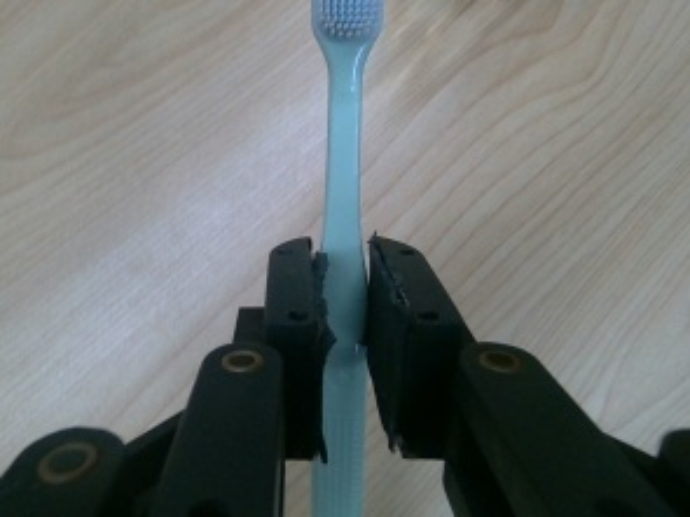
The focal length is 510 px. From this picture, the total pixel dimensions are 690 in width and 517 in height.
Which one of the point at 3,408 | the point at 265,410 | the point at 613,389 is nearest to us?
the point at 265,410

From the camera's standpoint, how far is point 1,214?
0.182 metres

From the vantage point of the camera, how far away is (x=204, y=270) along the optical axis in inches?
7.46

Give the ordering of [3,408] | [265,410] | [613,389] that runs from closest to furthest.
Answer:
[265,410]
[3,408]
[613,389]

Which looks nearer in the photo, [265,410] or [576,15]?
[265,410]

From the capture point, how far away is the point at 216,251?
19.0cm

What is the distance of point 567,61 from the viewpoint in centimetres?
21.0

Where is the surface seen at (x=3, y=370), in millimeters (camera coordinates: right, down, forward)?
(-129, 43, 178)

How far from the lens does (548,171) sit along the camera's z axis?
20.7cm

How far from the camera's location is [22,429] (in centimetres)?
17.8

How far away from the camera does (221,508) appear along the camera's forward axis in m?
0.049

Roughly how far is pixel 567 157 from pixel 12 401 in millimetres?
232

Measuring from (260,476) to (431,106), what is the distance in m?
0.177

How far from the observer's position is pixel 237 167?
193 mm

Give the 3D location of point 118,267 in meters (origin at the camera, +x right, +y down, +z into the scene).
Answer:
(-0.087, 0.004, 0.186)

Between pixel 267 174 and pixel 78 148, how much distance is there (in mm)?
75

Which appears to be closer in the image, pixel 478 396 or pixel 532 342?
pixel 478 396

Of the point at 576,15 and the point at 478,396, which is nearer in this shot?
the point at 478,396

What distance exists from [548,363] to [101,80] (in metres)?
0.204

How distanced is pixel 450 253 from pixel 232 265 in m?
0.083

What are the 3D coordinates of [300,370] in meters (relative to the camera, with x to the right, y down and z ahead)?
(-0.007, 0.017, 0.079)

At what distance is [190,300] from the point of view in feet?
0.617
